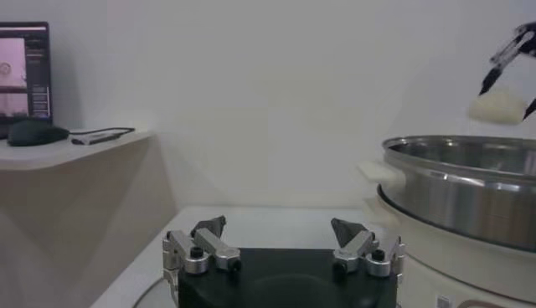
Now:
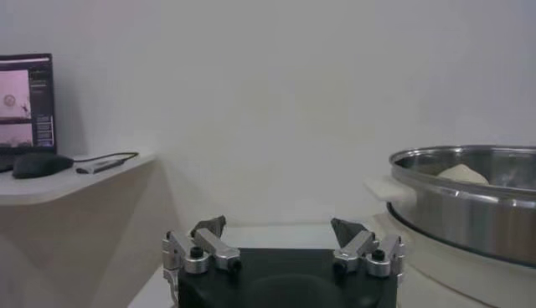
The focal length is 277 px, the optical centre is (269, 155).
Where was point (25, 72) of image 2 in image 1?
[21, 40]
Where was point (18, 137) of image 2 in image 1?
[13, 107]
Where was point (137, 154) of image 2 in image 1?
[133, 129]
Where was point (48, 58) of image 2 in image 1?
[45, 27]
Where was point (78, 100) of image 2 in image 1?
[75, 73]
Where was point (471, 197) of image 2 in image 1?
[459, 180]
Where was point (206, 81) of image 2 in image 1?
[206, 60]
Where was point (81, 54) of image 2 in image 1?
[79, 26]
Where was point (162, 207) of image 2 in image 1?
[157, 184]
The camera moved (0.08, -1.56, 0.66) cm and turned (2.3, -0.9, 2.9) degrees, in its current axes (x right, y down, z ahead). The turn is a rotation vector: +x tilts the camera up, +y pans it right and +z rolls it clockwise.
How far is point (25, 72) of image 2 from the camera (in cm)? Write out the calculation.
In image 1: (21, 40)
Lens distortion: small
With the camera's turn undone = (21, 40) rotated by (-2.3, 0.9, -2.9) degrees = (27, 66)
Shift in y = 66 - 72 = -6 px, too small to triangulate
Depth ~ 66.2 cm
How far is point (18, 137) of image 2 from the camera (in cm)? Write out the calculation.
In image 1: (13, 107)
Lens distortion: small
With the camera's turn undone = (13, 107) rotated by (-2.3, 0.9, -2.9) degrees = (20, 132)
Shift in y = 132 - 137 = -5 px, too small to triangulate
Depth ~ 67.7 cm
